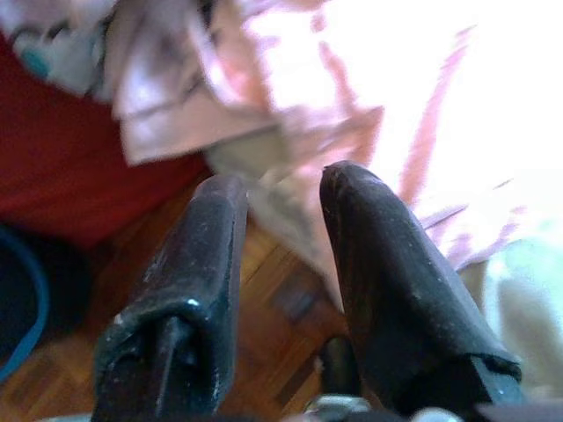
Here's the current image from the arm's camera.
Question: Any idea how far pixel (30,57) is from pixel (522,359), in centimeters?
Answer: Just about 47.4 cm.

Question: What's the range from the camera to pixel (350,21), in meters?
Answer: Estimated at 0.242 m.

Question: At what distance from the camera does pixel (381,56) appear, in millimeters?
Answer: Depth: 243 mm.

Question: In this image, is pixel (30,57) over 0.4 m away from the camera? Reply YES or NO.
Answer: NO

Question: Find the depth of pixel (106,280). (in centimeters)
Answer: Pixel (106,280) sits about 80.4 cm away.

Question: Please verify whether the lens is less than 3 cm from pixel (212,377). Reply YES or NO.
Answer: NO

